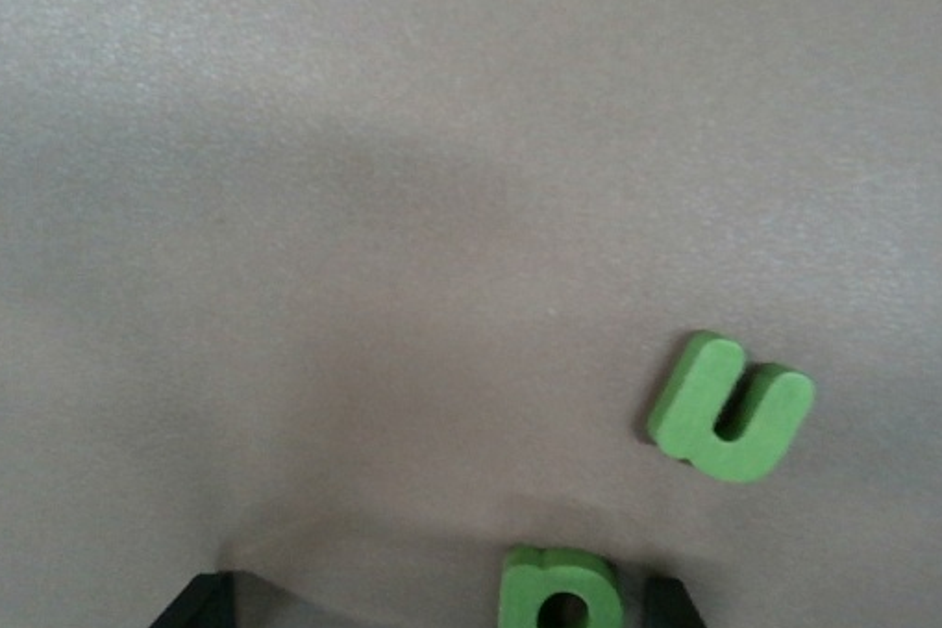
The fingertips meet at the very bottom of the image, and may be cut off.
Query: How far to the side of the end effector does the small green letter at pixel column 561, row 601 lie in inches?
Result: 1.0 in right.
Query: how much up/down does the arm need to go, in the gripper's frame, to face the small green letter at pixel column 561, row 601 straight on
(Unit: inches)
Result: 0.5 in up.
